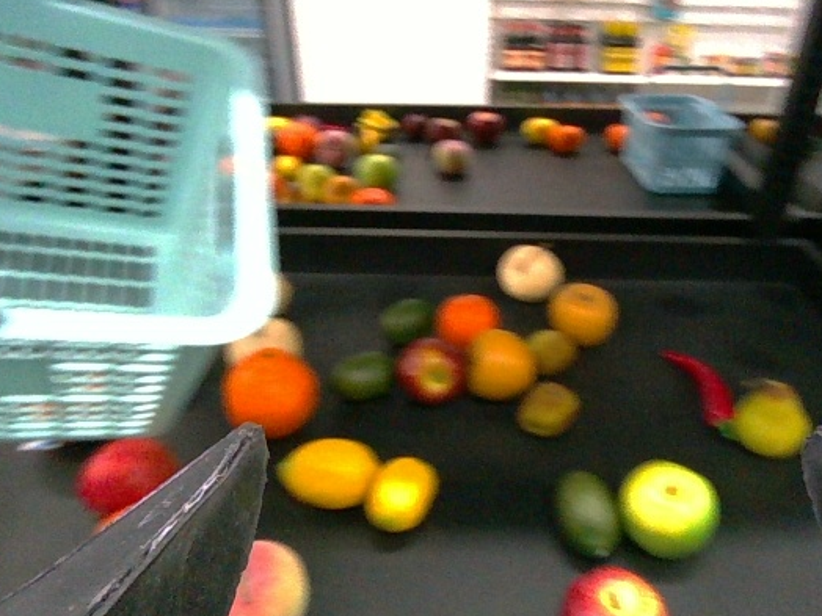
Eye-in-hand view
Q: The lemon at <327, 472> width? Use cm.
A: Maybe 8.7 cm.
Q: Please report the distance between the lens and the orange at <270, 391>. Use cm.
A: 66.5 cm, roughly.
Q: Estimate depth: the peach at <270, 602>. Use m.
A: Estimated at 0.480 m.
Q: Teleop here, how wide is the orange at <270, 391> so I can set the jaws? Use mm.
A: I'd say 103 mm.
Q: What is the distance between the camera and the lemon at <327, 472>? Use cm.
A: The depth is 59.9 cm.
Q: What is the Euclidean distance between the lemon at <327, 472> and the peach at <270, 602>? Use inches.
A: About 5.5 in, straight-line.
